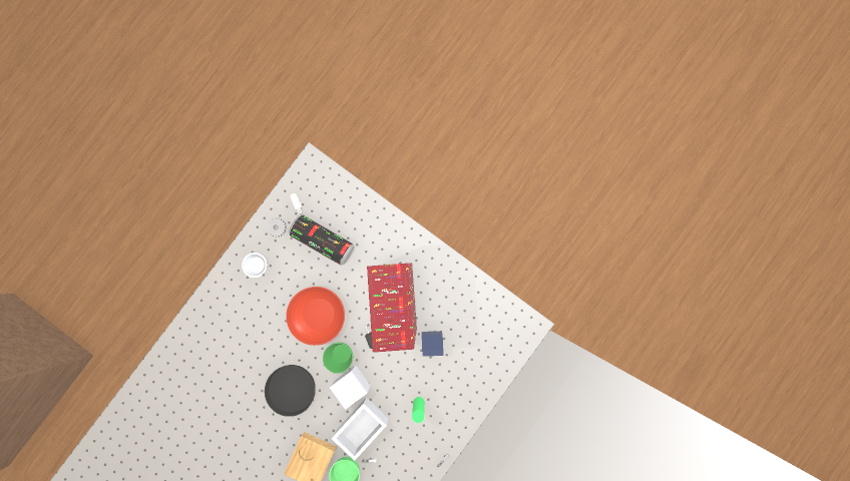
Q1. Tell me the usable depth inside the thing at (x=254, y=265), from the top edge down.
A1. About 1.1 centimeters

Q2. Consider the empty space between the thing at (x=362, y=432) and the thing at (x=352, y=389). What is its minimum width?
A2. About 1.4 centimeters

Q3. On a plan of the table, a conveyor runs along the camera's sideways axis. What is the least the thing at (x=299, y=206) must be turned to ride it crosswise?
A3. About 21 deg

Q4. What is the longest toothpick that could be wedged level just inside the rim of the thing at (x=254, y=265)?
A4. About 4.7 centimeters

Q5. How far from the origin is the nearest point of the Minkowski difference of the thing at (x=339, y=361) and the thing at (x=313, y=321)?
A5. About 0.7 centimeters

